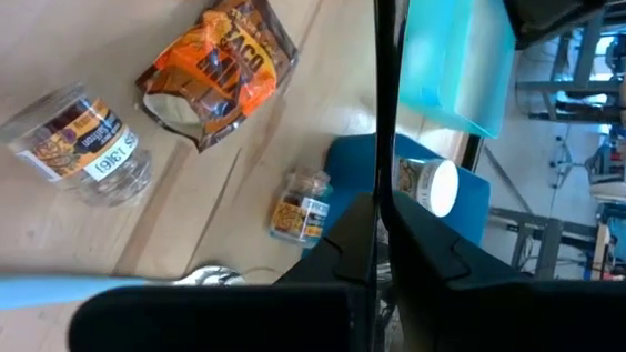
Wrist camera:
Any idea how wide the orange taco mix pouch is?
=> 64 mm.
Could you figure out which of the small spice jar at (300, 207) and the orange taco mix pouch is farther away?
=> The small spice jar.
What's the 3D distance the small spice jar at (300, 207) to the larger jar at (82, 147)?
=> 146 mm.
